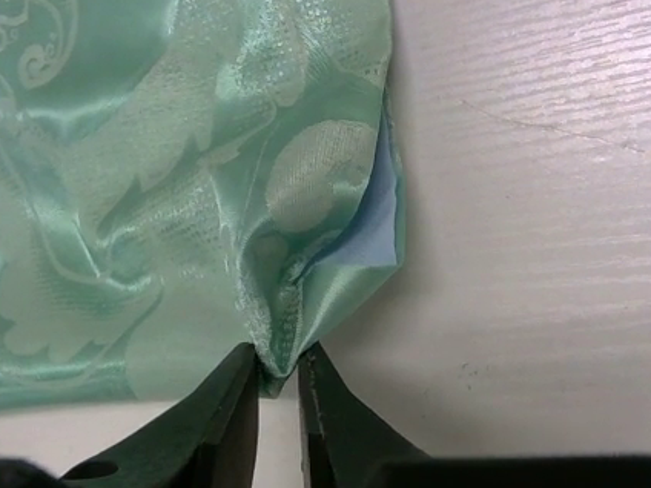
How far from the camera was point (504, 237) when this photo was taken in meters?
0.16

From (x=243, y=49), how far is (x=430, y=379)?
0.11 meters

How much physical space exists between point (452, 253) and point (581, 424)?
0.06 meters

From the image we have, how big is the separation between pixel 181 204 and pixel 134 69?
5.4 cm

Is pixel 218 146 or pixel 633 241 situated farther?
pixel 218 146

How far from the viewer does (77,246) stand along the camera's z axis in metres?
0.22

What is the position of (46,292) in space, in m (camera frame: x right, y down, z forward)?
(-0.106, 0.018, 0.225)

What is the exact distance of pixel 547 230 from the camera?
6.21 inches

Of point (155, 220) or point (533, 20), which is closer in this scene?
point (533, 20)

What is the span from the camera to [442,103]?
0.550 feet

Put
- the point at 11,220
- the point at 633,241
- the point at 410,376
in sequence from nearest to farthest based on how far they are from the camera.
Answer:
the point at 633,241
the point at 410,376
the point at 11,220

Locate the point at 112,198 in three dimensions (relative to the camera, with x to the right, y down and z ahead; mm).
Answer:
(-75, -16, 210)

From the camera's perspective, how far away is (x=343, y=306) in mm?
150

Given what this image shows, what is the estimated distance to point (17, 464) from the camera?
0.109 feet

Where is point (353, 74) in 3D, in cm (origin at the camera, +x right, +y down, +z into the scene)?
(0.8, -4.7, 17.2)

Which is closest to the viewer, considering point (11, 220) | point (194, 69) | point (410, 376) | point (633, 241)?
point (633, 241)

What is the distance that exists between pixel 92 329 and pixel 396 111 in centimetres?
12.8

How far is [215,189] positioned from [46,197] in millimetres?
82

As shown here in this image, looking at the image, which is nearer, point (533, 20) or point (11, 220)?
point (533, 20)

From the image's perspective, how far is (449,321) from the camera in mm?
168

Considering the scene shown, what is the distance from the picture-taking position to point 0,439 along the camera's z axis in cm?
24.5

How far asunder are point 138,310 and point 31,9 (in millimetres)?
125

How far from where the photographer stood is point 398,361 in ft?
0.57
